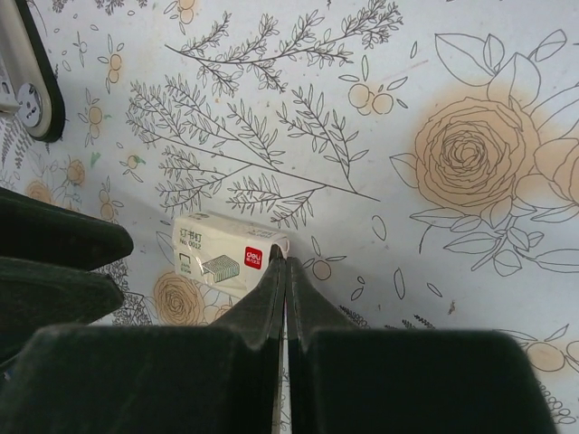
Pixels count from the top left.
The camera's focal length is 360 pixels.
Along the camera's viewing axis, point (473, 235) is 131 mm out.
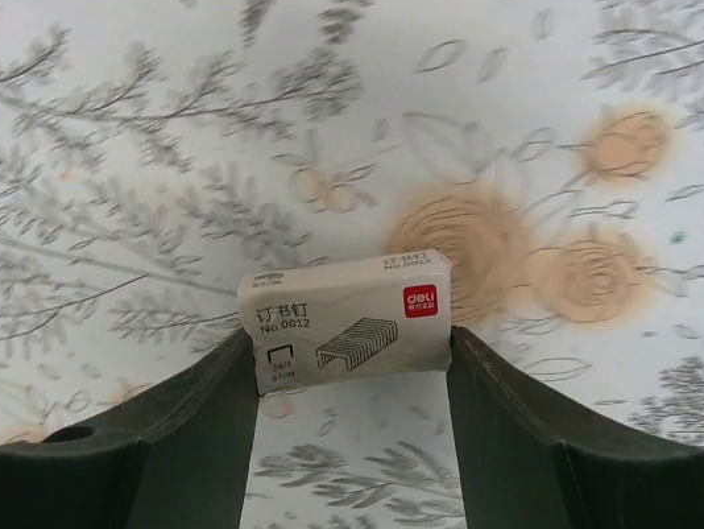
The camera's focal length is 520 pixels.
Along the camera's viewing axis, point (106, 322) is 170 mm out.
